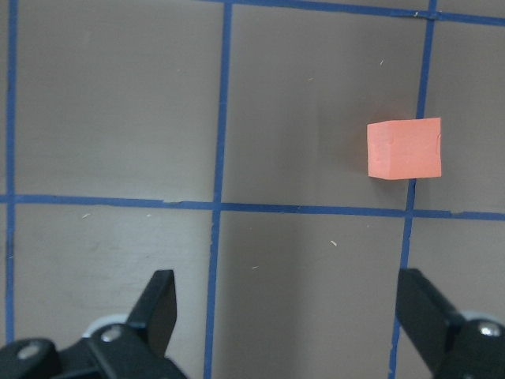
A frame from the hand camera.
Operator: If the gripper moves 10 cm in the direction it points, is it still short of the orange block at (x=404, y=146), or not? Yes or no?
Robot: yes
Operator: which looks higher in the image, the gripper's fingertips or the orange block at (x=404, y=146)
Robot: the orange block at (x=404, y=146)
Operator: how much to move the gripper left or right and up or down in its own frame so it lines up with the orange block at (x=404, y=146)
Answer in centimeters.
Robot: right by 13.7 cm; up by 3.4 cm
